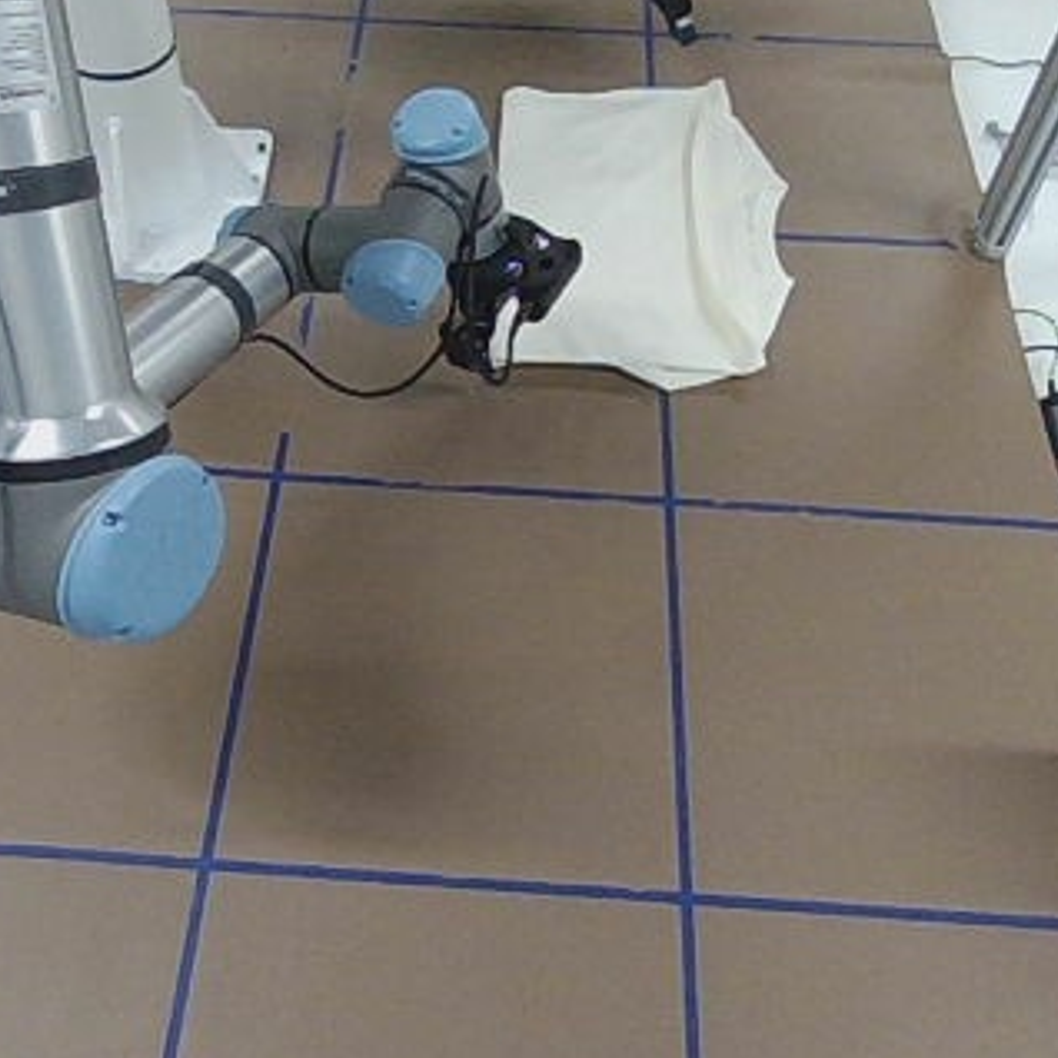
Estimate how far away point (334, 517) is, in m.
1.229
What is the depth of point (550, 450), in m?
1.276
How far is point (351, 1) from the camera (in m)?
1.743
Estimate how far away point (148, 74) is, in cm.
127.9
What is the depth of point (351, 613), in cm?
116.2
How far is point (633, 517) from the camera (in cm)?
122.9
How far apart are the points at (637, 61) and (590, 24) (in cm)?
10.0
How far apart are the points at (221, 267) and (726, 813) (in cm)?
62.5
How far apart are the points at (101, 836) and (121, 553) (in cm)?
42.9
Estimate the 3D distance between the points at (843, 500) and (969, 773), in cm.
30.1
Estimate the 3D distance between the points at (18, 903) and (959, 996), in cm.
75.7
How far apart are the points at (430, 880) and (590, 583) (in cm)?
32.7
